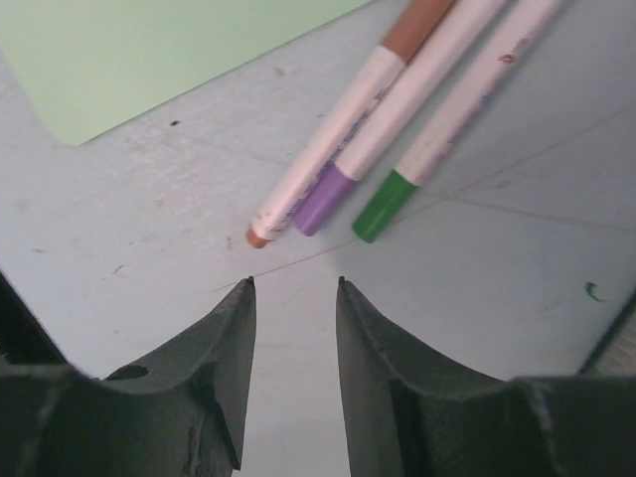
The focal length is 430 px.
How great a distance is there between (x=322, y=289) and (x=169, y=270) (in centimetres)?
7.2

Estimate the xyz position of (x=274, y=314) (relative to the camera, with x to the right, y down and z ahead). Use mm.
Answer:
(-21, 36, 204)

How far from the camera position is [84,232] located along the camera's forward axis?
194 mm

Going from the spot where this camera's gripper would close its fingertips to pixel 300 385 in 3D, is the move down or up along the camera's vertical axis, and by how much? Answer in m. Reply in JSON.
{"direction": "down", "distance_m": 0.057}

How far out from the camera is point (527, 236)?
0.183 meters

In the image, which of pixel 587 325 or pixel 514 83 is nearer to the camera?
pixel 514 83

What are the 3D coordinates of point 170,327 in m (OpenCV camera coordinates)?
(-0.074, 0.044, 0.210)

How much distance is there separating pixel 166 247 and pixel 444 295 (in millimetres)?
129

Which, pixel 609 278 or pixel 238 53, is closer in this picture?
pixel 238 53

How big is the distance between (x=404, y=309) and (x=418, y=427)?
153 mm

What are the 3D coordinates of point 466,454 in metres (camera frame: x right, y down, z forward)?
(0.015, 0.021, 0.043)

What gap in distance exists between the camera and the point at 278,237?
190 mm

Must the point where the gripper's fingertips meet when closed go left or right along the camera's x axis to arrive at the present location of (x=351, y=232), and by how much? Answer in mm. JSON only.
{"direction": "right", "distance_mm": 22}

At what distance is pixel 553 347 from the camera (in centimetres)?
20.1

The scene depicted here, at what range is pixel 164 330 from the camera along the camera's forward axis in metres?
0.210

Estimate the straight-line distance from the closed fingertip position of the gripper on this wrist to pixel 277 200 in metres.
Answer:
0.042

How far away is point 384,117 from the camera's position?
6.35 inches

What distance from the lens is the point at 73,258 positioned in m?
0.199

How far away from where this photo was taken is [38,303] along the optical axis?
0.210 m

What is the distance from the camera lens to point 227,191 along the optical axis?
0.183 metres

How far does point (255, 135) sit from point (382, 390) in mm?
132

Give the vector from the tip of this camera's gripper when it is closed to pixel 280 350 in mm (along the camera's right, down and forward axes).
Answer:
(-10, 38, 61)

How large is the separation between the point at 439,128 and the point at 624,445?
0.145m

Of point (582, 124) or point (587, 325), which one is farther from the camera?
point (587, 325)

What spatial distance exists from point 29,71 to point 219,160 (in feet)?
0.280
